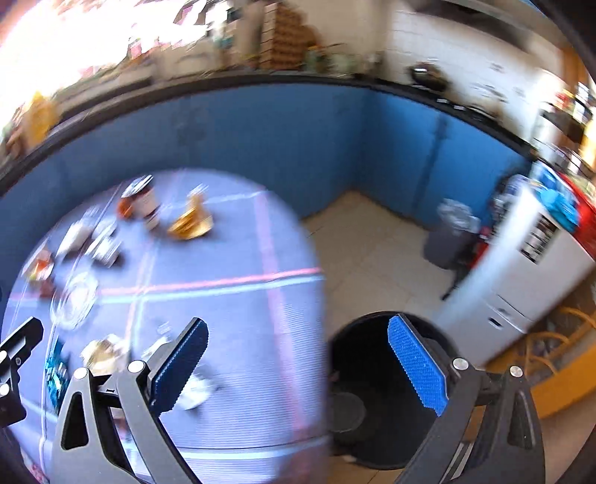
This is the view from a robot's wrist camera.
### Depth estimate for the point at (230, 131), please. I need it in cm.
63.1 cm

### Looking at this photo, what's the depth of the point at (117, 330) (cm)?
17.7 cm

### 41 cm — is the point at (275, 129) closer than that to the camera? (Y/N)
N

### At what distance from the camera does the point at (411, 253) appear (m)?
1.157 m

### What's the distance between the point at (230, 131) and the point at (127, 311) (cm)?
62.7 cm

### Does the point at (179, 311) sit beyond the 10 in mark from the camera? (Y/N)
N

